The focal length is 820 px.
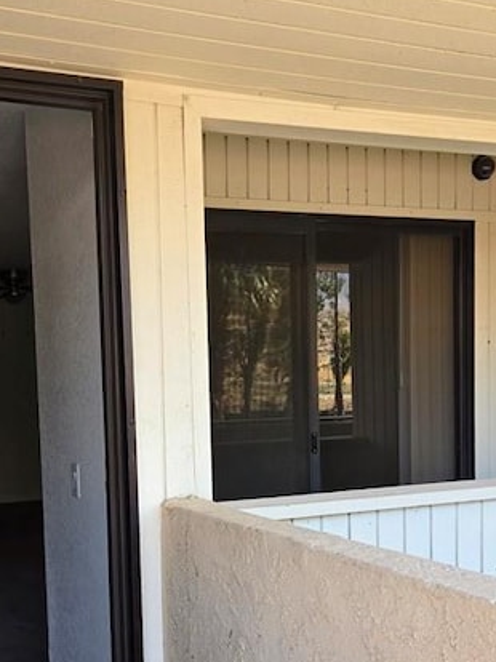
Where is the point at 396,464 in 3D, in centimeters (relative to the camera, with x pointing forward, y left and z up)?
(436, -78, -72)

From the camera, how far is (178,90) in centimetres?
256

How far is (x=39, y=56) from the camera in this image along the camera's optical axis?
2.26 meters

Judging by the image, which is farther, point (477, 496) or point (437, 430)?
point (437, 430)

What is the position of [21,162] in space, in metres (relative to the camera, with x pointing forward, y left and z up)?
(4.03, 1.11, 0.81)

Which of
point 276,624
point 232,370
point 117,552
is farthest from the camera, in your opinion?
point 232,370

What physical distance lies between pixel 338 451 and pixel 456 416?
743 millimetres

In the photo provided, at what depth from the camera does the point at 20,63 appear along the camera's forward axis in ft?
7.53

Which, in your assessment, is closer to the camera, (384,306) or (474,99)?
(474,99)

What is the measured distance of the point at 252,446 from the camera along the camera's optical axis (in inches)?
155

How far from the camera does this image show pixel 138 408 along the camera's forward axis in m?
2.44

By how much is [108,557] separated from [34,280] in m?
1.50

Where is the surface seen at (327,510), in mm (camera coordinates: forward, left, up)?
(2559, -249, -570)

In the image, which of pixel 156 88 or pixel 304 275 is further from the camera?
pixel 304 275

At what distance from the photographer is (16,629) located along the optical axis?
4659 mm

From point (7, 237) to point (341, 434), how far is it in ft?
9.87

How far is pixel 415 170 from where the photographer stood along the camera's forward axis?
4.37 meters

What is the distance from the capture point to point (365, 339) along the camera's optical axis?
4360 millimetres

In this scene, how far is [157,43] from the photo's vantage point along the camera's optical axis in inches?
87.5

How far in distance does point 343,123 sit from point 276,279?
1.34 meters

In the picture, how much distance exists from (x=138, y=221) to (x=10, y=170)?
192cm

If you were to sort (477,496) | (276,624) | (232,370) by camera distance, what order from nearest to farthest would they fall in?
(276,624) → (477,496) → (232,370)

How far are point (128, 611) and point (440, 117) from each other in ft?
6.48
